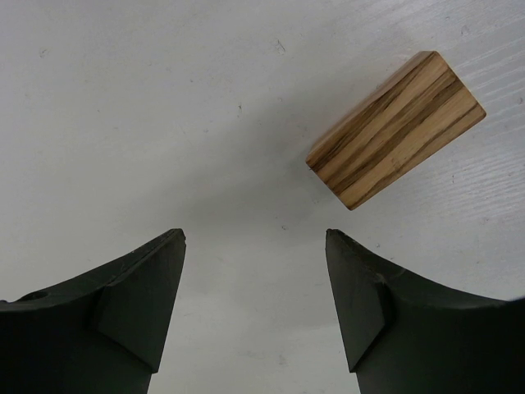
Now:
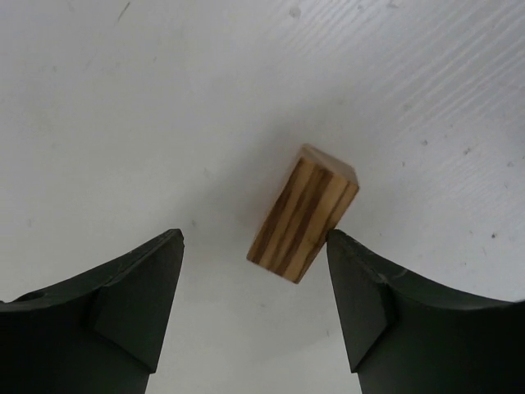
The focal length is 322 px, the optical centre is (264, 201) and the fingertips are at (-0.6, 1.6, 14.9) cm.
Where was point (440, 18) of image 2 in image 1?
out of view
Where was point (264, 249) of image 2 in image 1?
[333, 156]
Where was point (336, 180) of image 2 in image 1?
[463, 96]
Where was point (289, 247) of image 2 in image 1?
[366, 162]
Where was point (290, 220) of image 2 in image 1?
[382, 129]
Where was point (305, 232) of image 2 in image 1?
[393, 149]
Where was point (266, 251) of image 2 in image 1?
[334, 158]
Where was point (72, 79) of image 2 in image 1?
out of view
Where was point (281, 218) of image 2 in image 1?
[371, 124]
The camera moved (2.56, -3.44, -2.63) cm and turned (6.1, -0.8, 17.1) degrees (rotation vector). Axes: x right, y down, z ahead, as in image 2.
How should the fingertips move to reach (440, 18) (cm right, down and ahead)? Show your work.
Same point in image 1: out of view, so can't triangulate
Depth by eye ≈ 13.3 cm
Right of the camera = (x − centre x) × depth ÷ focal length = (440 − 264) × 13.3 ÷ 322 = 7.3 cm
Down from the camera = (y − centre y) × depth ÷ focal length = (18 − 201) × 13.3 ÷ 322 = -7.6 cm
Offset = (right, down, depth) − fingertips = (7.3, -7.6, 13.3) − (-0.6, 1.6, 14.9) = (7.9, -9.2, -1.6) cm
Would closing now pinch that exact spot? no
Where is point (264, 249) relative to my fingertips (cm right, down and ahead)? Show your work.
Same point in image 1: (333, 156)
Lens distortion: small
Corrected for the turn = (333, 156) rotated by (-6.1, 0.8, -17.1) degrees = (326, 171)
Parallax in y = 171 − 249 = -78 px
Pixels from centre = 171 − 201 = -30 px
Depth = (focal length × move down − pixels from centre × move ahead) ÷ parallax = (322 × (-3.44) − (-30) × (-2.63)) ÷ (-78) = (-1107.68 − 78.9) ÷ (-78) = -1186.58 ÷ (-78) = 15.2 cm
Right of the camera = (x − centre x) × depth ÷ focal length = (264 − 264) × 15.2 ÷ 322 = 0.0 cm
Down from the camera = (y − centre y) × depth ÷ focal length = (249 − 201) × 15.2 ÷ 322 = 2.3 cm
Offset = (right, down, depth) − fingertips = (0.0, 2.3, 15.2) − (-0.6, 1.6, 14.9) = (0.6, 0.7, 0.3) cm
Would closing now pinch that exact spot? yes
